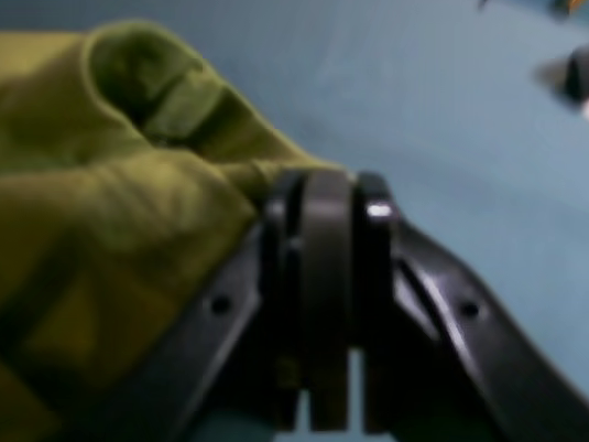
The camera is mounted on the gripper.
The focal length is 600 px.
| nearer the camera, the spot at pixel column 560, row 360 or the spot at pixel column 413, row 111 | spot at pixel column 560, row 360 |
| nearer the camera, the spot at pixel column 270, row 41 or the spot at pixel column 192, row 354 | spot at pixel column 192, row 354 |
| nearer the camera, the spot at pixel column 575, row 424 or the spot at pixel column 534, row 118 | spot at pixel column 575, row 424 |
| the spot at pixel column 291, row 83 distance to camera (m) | 0.399 |
